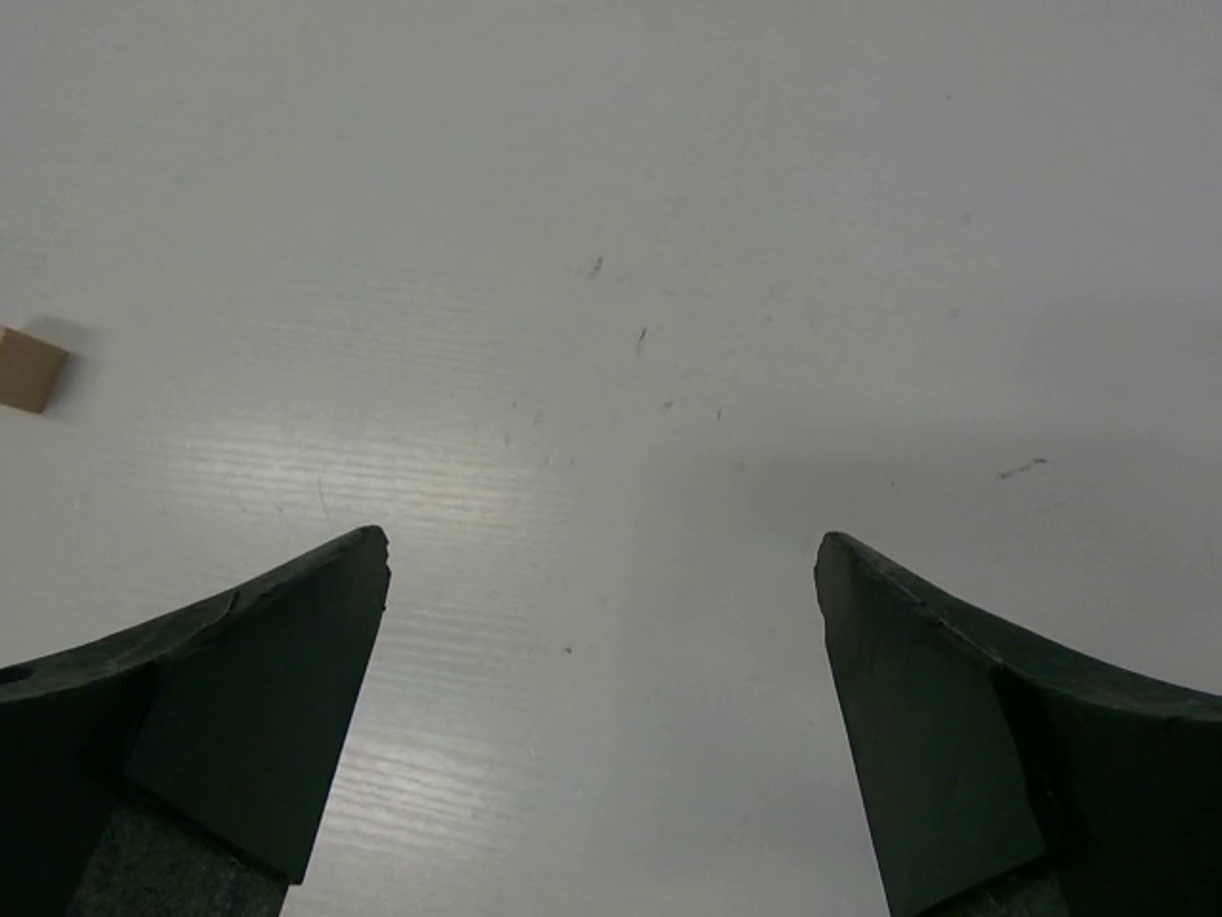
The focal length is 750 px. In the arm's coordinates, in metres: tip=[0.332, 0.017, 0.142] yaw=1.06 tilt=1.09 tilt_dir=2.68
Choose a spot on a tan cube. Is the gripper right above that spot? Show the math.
Tan cube: pixel (31, 363)
Where the gripper would land: (654, 581)
Error right in the picture: about -0.255 m
Error up in the picture: about 0.089 m
Picture right, in the arm's axes = (cos(yaw), sin(yaw)) = (cos(1.06), sin(1.06)) = (0.489, 0.872)
Picture up, in the arm's axes = (-sin(yaw), cos(yaw)) = (-0.872, 0.489)
Move = error right * picture right + error up * picture up = -0.255 * (0.489, 0.872) + 0.089 * (-0.872, 0.489) = (-0.202, -0.179) m
New position = tip + move = (0.332, 0.017) + (-0.202, -0.179) = (0.130, -0.162) m
Distance to move = sqrt((-0.202)^2 + (-0.179)^2) = 0.270 m
Lined up (within 0.02 m)? 0.270 >= 0.02, so no
